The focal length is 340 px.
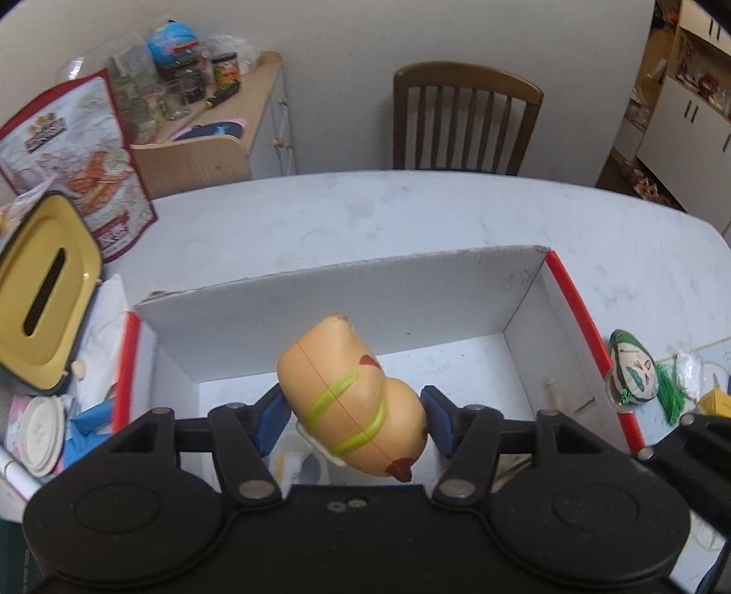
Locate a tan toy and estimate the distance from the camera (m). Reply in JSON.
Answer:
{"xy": [351, 403], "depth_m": 0.119}

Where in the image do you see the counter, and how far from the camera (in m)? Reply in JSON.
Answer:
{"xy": [410, 209], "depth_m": 0.382}

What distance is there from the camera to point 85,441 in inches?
7.59

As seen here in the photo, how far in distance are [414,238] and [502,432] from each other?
0.945ft

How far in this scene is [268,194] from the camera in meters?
0.400

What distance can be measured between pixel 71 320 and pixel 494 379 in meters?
0.412

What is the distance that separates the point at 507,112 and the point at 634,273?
28.67 inches

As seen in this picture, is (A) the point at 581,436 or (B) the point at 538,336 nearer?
(A) the point at 581,436

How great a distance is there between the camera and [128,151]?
285 mm

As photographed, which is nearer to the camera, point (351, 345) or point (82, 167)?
point (351, 345)

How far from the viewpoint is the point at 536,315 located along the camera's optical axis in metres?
0.228

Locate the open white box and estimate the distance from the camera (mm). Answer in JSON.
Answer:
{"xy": [410, 292], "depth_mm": 218}

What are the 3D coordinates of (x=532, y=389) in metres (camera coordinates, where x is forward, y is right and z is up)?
(0.241, 0.139, -0.062)

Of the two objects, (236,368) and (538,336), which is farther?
(236,368)

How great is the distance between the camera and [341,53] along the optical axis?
0.747 meters

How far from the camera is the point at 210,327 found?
0.207 meters

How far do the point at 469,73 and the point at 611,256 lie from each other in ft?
2.257

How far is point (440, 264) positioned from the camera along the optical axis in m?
0.201

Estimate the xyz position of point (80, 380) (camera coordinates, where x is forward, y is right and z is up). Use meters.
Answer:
(0.251, -0.278, -0.068)

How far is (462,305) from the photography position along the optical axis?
0.239m
